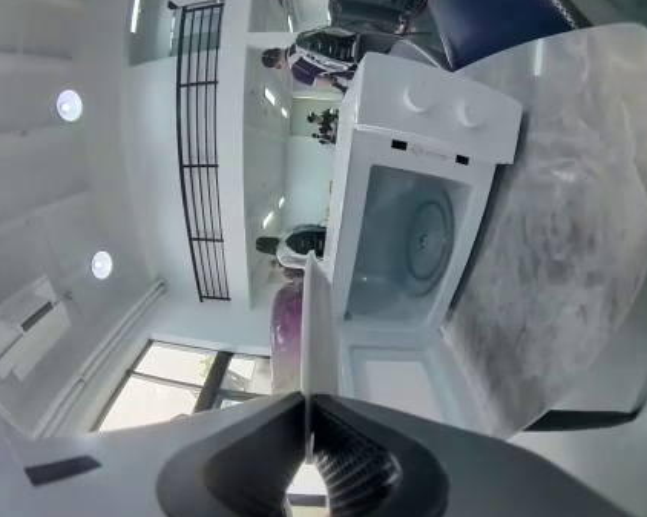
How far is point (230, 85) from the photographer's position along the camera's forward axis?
3239 mm

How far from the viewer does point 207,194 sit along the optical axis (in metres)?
4.106

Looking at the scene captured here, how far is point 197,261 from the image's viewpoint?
15.475 feet

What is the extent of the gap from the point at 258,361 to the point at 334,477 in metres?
4.861

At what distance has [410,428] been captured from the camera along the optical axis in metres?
0.064

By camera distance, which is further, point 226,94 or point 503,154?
point 226,94

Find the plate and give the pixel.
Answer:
(319,344)

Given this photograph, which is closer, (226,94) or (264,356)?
(226,94)

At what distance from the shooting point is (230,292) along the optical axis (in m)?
5.012

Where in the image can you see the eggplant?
[285, 321]

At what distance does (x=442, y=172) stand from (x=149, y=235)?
18.595 feet

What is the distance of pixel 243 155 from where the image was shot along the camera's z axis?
3784 mm

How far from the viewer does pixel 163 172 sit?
3.817 meters

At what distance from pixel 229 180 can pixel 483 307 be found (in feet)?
14.374

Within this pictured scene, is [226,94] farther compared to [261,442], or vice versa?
[226,94]

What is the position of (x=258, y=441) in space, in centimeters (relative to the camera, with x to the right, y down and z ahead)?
(-2.3, 6.4, 6.5)

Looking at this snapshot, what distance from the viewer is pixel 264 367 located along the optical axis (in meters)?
4.230

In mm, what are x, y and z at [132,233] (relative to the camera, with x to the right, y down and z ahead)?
(-4197, -655, 4272)

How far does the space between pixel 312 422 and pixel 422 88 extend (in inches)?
13.69
